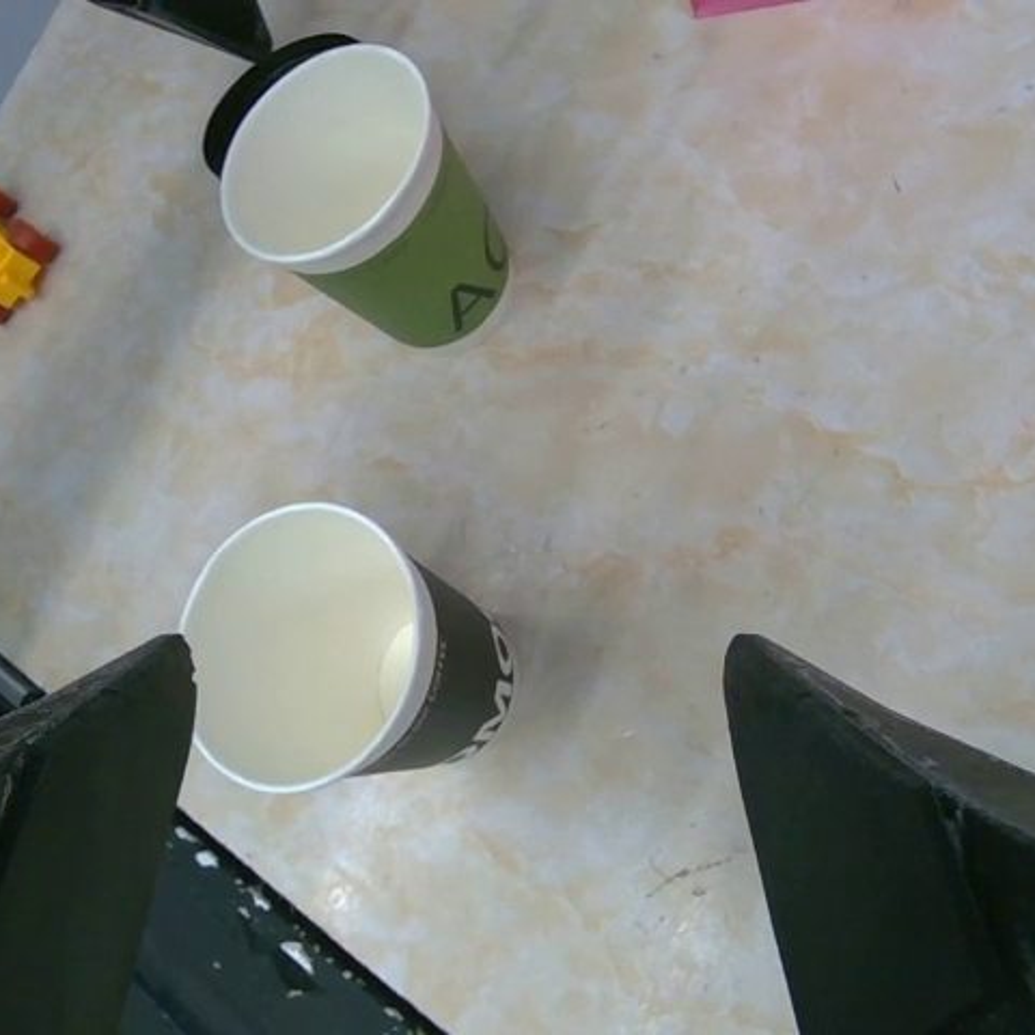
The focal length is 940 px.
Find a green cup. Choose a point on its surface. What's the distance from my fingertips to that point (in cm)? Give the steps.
Where the fingertips would meet: pixel (458, 653), depth ≈ 14.9 cm
Green cup: pixel (404, 203), depth ≈ 31.6 cm
Forward = object depth - fingertip depth = 31.6 - 14.9 = 16.7 cm
Right of the fingertips ≈ -2.3 cm
Down from the fingertips ≈ -12.9 cm
Distance = √(forward² + right² + down²) = √(16.7² + (-2.3)² + (-12.9)²) = 21.2 cm
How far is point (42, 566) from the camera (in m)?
0.496
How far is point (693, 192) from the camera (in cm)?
39.2
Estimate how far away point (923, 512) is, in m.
0.320
